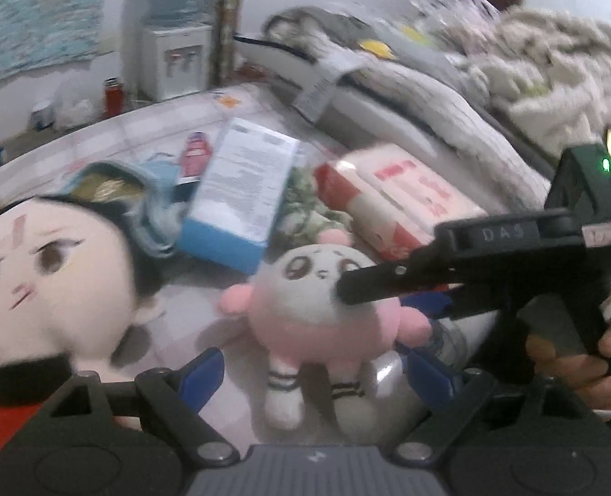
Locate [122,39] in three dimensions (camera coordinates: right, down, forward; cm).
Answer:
(-84.4, -97.9, 118.0)

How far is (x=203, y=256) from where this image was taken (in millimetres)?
262

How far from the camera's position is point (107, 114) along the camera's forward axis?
1.19 metres

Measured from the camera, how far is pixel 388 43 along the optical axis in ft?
1.39

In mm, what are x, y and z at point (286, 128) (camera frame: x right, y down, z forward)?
(-27, -170, 461)

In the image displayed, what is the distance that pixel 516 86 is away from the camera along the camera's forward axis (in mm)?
395

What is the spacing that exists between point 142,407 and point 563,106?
0.50 meters

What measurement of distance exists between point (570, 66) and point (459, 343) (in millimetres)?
489

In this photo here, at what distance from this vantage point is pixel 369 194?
308 mm

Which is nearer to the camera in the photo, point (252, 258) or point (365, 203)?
point (252, 258)

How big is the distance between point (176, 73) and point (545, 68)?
142.0cm

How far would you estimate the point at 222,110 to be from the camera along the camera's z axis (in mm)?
466

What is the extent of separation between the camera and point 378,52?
1.324 ft

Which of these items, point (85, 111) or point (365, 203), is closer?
point (365, 203)

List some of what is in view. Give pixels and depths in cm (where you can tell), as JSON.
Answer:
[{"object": "wet wipes pack", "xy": [394, 200], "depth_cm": 30.0}, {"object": "water dispenser", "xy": [177, 60]}, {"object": "black-haired doll", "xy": [41, 282], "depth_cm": 13.6}]

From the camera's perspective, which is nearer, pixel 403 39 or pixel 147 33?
pixel 403 39

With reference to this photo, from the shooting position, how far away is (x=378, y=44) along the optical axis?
416 mm

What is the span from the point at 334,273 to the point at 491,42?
0.60 m
